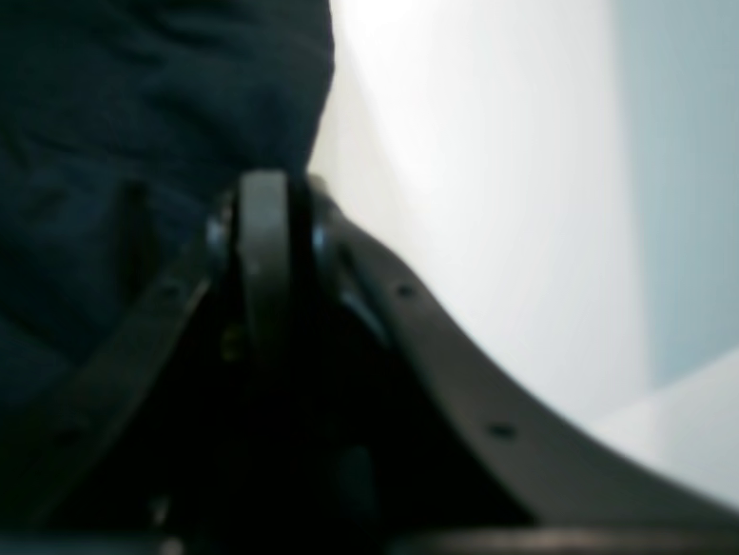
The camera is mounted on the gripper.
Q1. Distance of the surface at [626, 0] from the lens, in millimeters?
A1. It's roughly 219 millimeters from the lens.

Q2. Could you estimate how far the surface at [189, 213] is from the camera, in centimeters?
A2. It's 12.1 centimeters away.

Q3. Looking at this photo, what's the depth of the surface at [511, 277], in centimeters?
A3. Depth: 16.2 centimeters.

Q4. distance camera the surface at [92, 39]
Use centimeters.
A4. 12.6 centimeters from the camera.

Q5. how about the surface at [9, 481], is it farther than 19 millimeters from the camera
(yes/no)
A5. yes

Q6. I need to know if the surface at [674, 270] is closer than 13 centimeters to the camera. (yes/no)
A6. no

